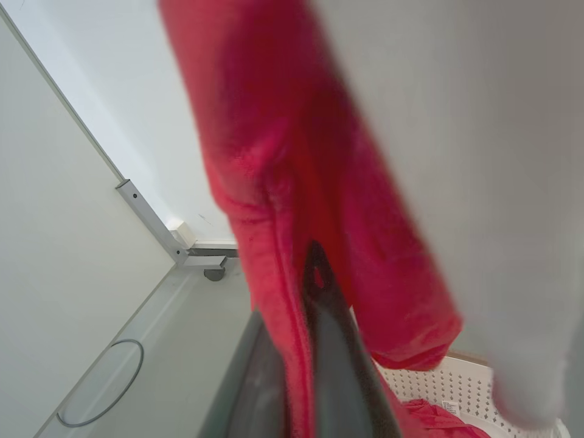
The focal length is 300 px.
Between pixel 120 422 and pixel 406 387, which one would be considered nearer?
pixel 406 387

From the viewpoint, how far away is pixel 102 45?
0.741 metres

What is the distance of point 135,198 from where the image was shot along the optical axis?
0.886 m

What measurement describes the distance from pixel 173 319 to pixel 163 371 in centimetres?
18.0

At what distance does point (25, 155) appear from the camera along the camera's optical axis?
2.306 feet

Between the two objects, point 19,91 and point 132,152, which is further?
point 132,152

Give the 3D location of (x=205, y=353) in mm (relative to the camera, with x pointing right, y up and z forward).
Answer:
(-216, -338, 744)

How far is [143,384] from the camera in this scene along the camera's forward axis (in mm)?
743

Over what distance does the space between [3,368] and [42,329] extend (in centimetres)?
9.9

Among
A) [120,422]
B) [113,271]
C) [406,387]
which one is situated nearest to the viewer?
[406,387]

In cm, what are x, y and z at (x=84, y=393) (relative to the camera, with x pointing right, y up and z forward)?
(-52.4, -43.9, 73.9)

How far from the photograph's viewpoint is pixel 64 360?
2.338 ft

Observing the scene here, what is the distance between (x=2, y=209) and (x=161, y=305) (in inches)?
18.27

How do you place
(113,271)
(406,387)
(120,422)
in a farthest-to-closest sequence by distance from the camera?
(113,271), (120,422), (406,387)

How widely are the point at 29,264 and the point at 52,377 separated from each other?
10.60 inches

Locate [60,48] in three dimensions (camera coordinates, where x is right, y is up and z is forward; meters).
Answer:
(-0.565, 0.417, 0.777)

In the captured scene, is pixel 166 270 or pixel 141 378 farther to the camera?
pixel 166 270

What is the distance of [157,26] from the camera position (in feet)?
2.123

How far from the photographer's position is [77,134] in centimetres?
79.6

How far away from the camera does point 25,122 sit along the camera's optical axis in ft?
2.321

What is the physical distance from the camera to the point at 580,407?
14.32 inches

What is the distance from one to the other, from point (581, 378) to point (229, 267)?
89.2 centimetres

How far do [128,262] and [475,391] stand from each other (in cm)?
87.6
